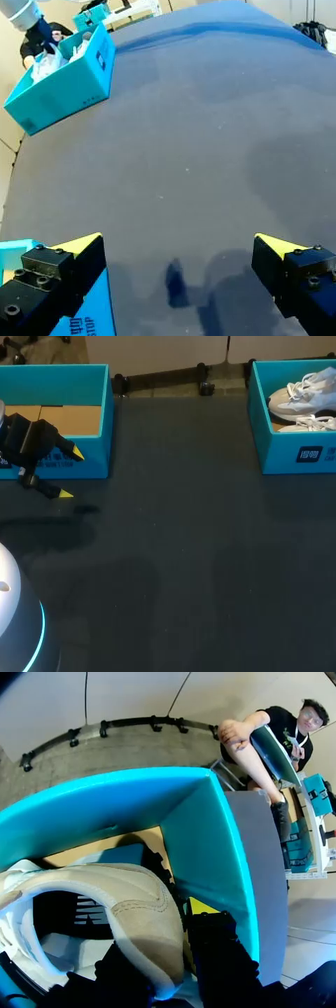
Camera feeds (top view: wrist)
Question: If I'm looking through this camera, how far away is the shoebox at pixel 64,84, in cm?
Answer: approx. 45.0 cm

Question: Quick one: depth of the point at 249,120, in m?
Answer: approx. 0.346 m

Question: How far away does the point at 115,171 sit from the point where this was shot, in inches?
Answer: approx. 14.6 in

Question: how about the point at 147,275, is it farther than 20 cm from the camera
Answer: yes

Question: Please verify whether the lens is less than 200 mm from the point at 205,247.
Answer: no

